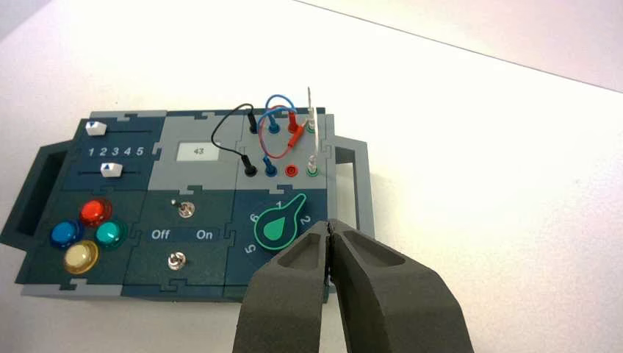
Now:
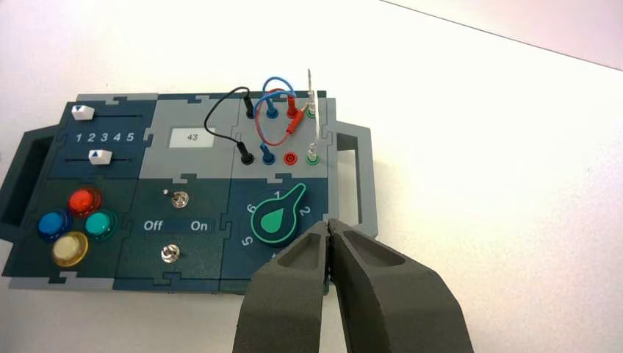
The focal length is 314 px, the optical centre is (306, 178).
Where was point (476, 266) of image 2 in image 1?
[471, 275]
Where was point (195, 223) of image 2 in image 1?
[201, 232]
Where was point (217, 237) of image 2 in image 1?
[222, 245]
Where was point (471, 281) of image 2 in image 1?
[467, 289]
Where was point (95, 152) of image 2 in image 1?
[107, 165]
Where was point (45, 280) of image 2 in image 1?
[57, 287]
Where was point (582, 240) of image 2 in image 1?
[574, 249]
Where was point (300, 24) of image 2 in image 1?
[301, 46]
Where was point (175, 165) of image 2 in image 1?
[182, 177]
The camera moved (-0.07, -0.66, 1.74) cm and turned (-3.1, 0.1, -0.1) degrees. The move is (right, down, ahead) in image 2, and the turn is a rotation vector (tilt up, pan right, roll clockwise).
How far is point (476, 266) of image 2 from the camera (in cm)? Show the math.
In image 1: (471, 275)
Lens distortion: small
With the camera's turn undone = (471, 275) rotated by (3.1, -0.1, 0.1) degrees = (468, 257)
Parallax in y = 257 - 266 = -9 px, too small to triangulate
Depth by eye ≈ 36.1 cm
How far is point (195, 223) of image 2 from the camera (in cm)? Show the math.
In image 1: (201, 232)
Lens distortion: small
With the camera's turn undone = (201, 232) rotated by (3.1, -0.1, 0.1) degrees = (201, 214)
Parallax in y = 214 - 223 = -9 px, too small to triangulate
Depth by eye ≈ 30.5 cm
